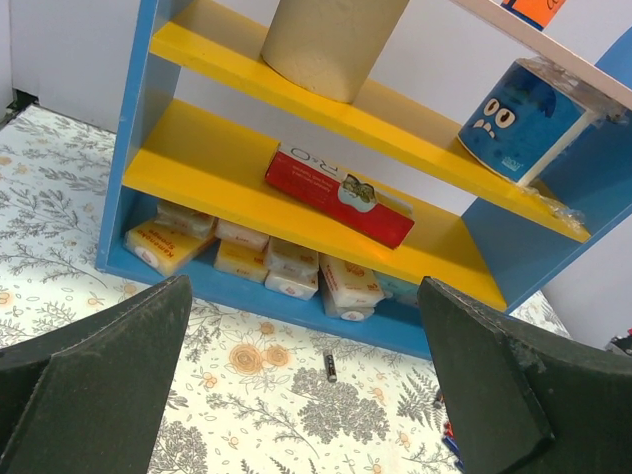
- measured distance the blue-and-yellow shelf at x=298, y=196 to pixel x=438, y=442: 0.352 m
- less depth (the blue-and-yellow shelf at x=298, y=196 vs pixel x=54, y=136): The blue-and-yellow shelf at x=298, y=196
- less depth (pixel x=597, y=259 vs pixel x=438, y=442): Pixel x=438, y=442
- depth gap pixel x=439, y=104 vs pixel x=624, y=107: 0.321 m
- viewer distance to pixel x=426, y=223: 0.586 m
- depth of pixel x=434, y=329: 0.133 m
